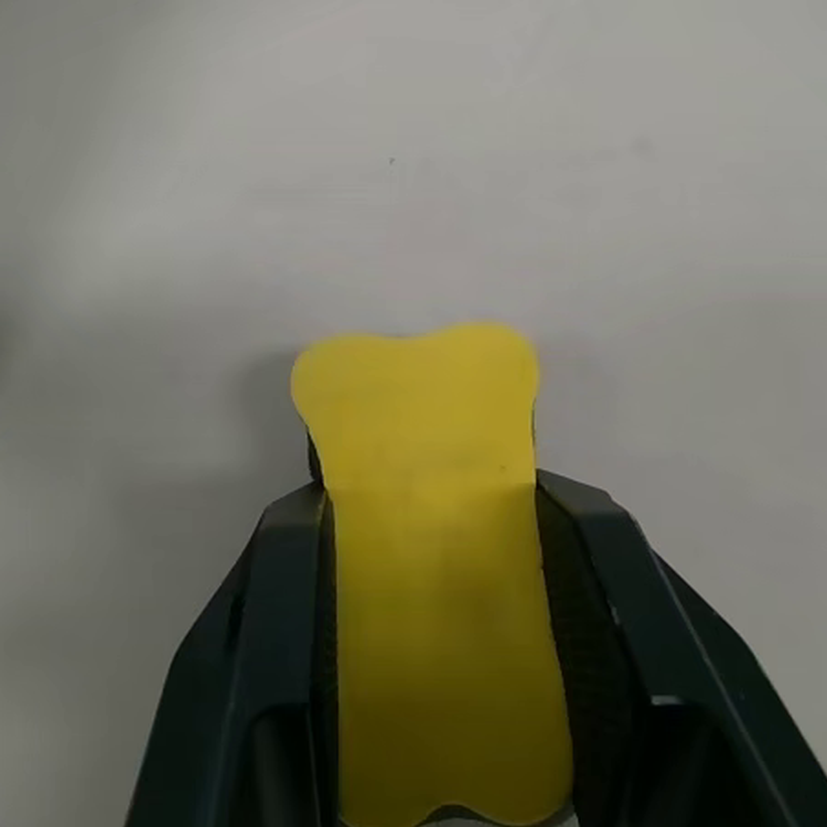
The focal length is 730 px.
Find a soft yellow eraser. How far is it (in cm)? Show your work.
Location: (427, 551)
Edges: (411, 337), (453, 807)
Size in the image = √((453 − 411)² + (807 − 337)²) = 472 px
Physical size ≈ 6.1 cm
Distance = focal length × physical size ÷ size in the image = 730 × 6.1 ÷ 472 = 9.4 cm
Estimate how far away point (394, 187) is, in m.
0.165
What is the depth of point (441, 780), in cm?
7.6
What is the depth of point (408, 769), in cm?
7.7
